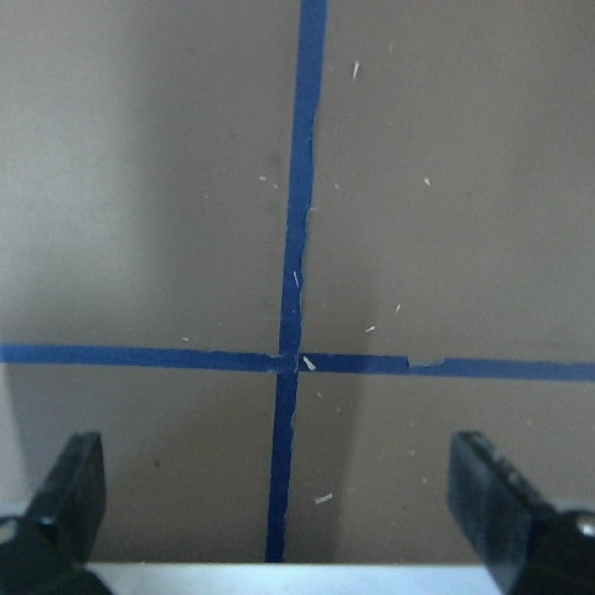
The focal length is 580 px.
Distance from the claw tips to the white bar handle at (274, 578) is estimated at 11.8 cm.
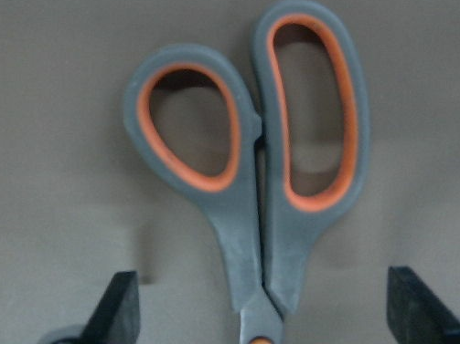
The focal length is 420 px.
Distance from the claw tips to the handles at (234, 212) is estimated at 3.4 cm.
